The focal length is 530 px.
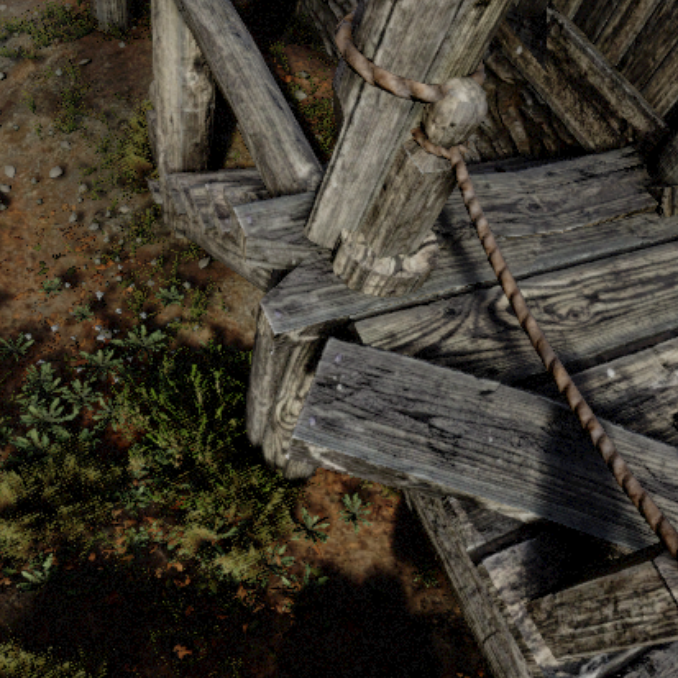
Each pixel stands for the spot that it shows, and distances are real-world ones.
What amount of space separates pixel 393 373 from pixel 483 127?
3117 mm

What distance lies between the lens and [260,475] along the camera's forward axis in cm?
391

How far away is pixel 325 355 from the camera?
2048 mm

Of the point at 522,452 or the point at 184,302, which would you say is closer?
the point at 522,452

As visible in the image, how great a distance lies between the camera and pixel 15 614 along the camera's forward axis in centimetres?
311

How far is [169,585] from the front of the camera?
11.4ft

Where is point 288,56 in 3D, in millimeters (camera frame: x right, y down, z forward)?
(-529, -2957, 6011)

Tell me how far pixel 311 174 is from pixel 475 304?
994 millimetres

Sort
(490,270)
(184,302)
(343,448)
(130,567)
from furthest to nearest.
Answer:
(184,302) → (130,567) → (490,270) → (343,448)

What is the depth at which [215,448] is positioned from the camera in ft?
13.7

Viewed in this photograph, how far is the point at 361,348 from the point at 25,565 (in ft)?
9.67

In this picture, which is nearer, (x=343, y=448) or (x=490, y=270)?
(x=343, y=448)

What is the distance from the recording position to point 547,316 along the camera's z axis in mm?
2419

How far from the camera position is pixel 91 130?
542cm

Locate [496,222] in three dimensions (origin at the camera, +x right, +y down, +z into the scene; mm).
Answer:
(785, -559, 2666)

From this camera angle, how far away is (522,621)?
164cm

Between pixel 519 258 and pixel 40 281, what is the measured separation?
4185 millimetres

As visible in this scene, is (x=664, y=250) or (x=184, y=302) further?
(x=184, y=302)

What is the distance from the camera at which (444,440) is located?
6.16 ft

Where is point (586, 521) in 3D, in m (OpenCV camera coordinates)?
(0.89, 0.66, 1.79)

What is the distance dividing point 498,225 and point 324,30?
184 inches

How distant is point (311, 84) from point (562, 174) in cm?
354

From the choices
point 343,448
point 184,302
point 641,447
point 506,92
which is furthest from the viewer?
point 184,302
